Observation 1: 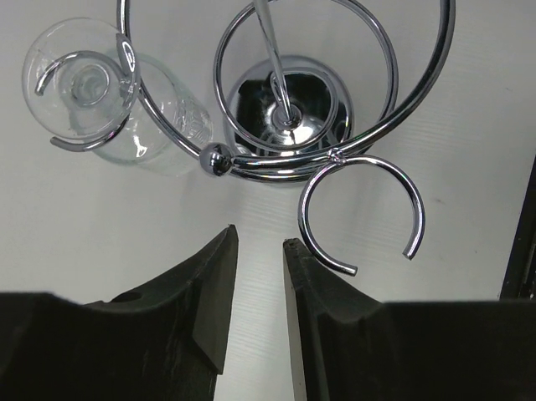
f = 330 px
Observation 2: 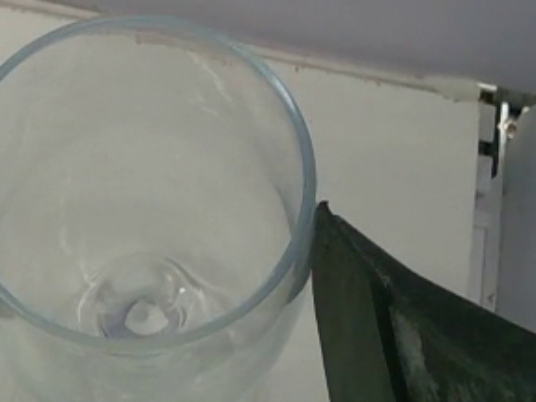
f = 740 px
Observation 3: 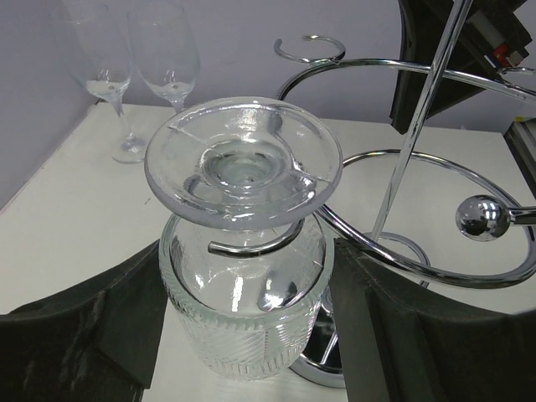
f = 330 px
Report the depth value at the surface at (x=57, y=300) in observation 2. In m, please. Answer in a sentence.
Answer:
The camera sees the surface at (x=57, y=300) in observation 2 at a depth of 0.196 metres.
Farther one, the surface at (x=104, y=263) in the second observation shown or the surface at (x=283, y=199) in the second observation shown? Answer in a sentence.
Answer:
Of the surface at (x=104, y=263) in the second observation shown and the surface at (x=283, y=199) in the second observation shown, the more remote from the camera is the surface at (x=104, y=263) in the second observation shown.
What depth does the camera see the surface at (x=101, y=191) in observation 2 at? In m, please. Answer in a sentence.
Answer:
Along the camera's viewing axis, the surface at (x=101, y=191) in observation 2 is 0.191 metres out.
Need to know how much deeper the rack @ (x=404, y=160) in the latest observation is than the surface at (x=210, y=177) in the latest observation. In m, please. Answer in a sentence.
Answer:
The difference in camera distance, the rack @ (x=404, y=160) in the latest observation minus the surface at (x=210, y=177) in the latest observation, is 0.073 metres.
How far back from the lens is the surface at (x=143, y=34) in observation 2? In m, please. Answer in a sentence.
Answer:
Relative to the camera, the surface at (x=143, y=34) in observation 2 sits at a depth of 0.159 metres.
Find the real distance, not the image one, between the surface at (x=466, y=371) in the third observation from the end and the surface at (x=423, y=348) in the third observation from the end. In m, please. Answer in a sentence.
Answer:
From the surface at (x=466, y=371) in the third observation from the end to the surface at (x=423, y=348) in the third observation from the end it is 0.005 metres.
